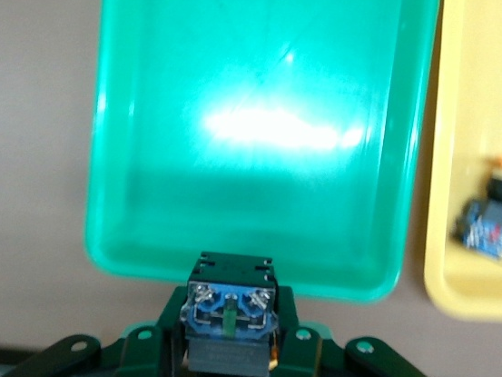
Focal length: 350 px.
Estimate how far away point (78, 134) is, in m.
0.295
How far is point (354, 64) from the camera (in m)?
0.287
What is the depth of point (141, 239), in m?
0.299
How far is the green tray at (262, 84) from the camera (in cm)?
26.8
